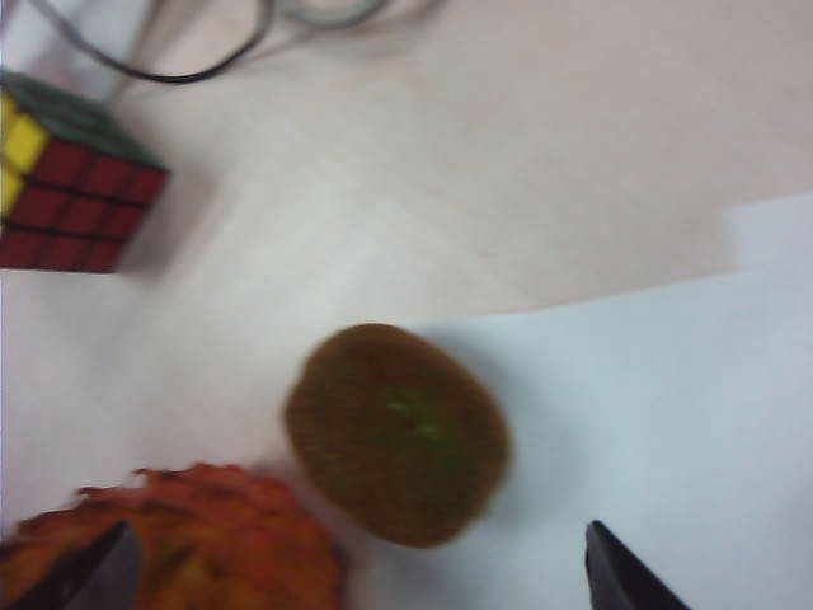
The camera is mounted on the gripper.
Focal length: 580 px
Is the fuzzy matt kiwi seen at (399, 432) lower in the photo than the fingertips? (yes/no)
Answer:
No.
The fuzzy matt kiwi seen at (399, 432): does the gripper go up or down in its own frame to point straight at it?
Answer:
down
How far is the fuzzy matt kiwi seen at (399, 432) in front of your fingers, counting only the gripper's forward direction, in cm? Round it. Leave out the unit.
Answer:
6
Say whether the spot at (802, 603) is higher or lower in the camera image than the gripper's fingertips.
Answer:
Lower.
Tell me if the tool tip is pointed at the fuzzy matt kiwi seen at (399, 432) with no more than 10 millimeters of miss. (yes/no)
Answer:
No.
